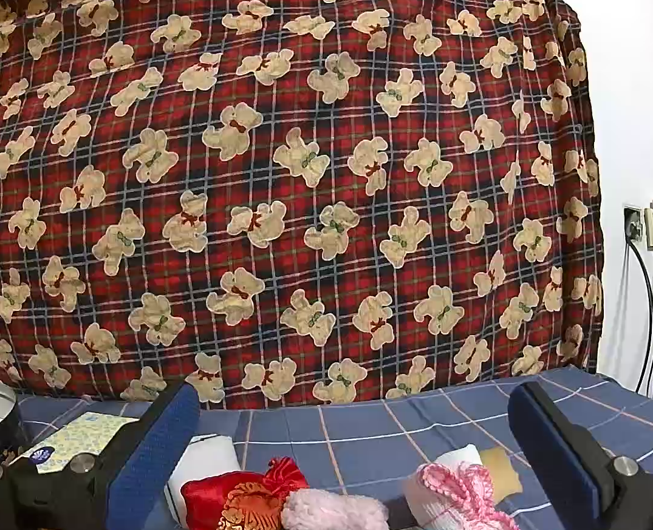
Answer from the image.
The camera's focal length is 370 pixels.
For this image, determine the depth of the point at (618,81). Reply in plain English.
59.4 centimetres or so.
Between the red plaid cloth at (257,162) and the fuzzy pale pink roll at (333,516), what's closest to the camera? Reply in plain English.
The fuzzy pale pink roll is nearer.
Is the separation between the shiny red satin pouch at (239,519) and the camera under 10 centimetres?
No
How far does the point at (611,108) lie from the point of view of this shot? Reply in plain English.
The depth is 59.1 centimetres.
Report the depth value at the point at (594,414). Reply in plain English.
The depth is 35.5 centimetres.
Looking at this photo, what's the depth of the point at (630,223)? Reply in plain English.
Estimated at 59.2 centimetres.
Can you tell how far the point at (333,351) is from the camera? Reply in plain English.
50.3 centimetres.
